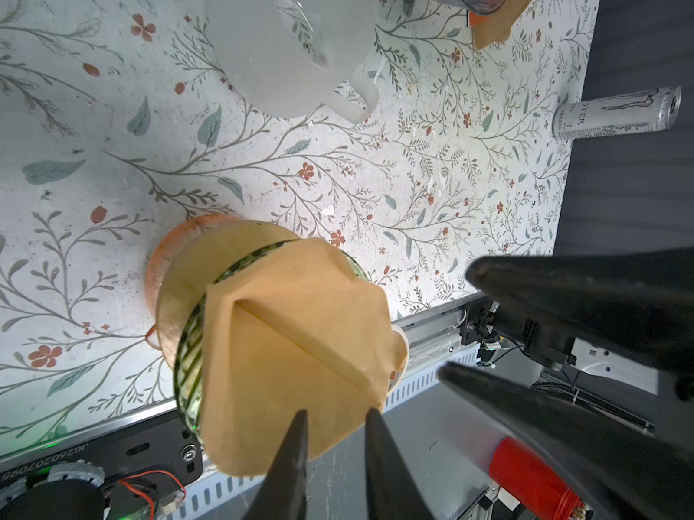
Prompt: If you stretched a string from point (497,338) straight to point (453,39), how long would it be? Use mm. Roughly is fine.
Response: approx. 463 millimeters

Prompt: What's the z-distance of point (497,338) from the camera? Use mm. Roughly is fine.
Response: approx. 560 millimeters

Prompt: Can you estimate how far point (679,404) is from point (9,377)? Use mm. Roughly is fine.
Response: approx. 340 millimeters

Prompt: Looking at this photo, is point (453,39) or point (676,378) farther from where the picture was taken?
Response: point (453,39)

Prompt: Measure how much further back point (9,377) is relative to point (287,471). Use mm. Roughly is fine.
Response: approx. 113 millimeters

Prompt: Please determine how far apart point (676,378) and point (557,115) are. Use mm. Roughly is fine.
Response: approx. 589 millimeters

Prompt: Is point (679,404) more than 50 millimeters from where the picture was taken? (yes/no)
Response: yes

